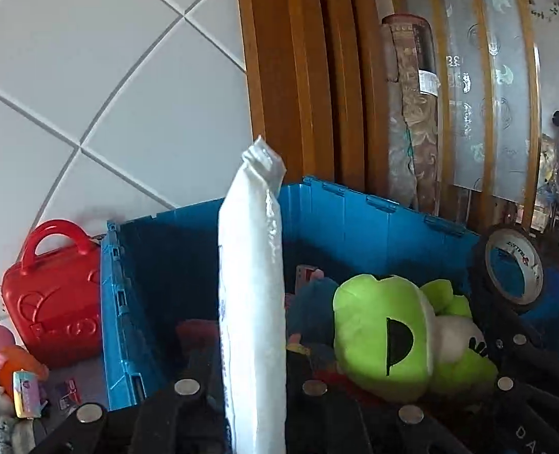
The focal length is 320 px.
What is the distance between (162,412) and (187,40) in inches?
32.73

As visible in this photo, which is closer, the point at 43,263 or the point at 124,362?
the point at 124,362

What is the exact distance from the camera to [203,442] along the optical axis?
63 mm

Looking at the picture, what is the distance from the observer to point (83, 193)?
619mm

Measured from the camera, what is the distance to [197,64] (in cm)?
71.1

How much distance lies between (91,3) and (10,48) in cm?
21.3

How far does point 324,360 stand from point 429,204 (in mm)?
996

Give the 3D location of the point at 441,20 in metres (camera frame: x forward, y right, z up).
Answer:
(1.045, 0.748, 0.929)

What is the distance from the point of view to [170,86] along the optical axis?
2.248 feet

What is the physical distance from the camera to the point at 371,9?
83.1cm

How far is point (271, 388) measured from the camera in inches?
2.39

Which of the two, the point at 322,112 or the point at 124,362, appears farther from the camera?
the point at 322,112

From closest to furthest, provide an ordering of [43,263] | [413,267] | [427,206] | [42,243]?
[413,267] → [43,263] → [42,243] → [427,206]

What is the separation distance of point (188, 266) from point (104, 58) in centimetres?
51.9

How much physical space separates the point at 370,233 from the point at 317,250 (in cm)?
15.9

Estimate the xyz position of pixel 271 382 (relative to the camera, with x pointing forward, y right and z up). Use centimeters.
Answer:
(6.1, -0.1, -3.3)

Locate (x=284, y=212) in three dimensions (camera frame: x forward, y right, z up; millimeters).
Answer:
(642, 10, 30)

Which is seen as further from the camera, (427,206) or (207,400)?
(427,206)

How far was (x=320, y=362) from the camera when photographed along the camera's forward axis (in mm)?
413

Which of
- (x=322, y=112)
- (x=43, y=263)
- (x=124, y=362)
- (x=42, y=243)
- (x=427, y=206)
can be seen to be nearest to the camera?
(x=124, y=362)

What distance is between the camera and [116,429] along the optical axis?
0.197 feet

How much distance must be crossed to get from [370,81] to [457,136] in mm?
628

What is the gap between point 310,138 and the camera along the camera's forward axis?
81.3 cm
